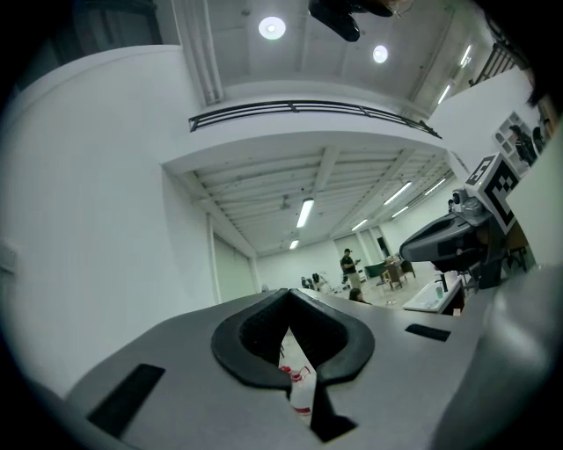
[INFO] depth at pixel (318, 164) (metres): 1.97
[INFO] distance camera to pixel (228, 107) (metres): 1.62
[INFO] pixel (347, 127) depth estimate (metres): 1.25
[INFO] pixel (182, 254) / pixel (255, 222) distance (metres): 2.12
